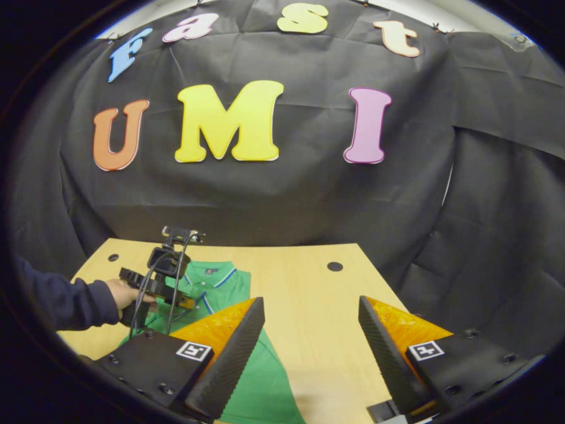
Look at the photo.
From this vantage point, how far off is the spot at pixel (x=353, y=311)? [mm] about 451 millimeters
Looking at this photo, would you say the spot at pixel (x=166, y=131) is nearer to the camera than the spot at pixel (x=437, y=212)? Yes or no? yes
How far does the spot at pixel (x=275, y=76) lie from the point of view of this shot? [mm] about 547 millimeters
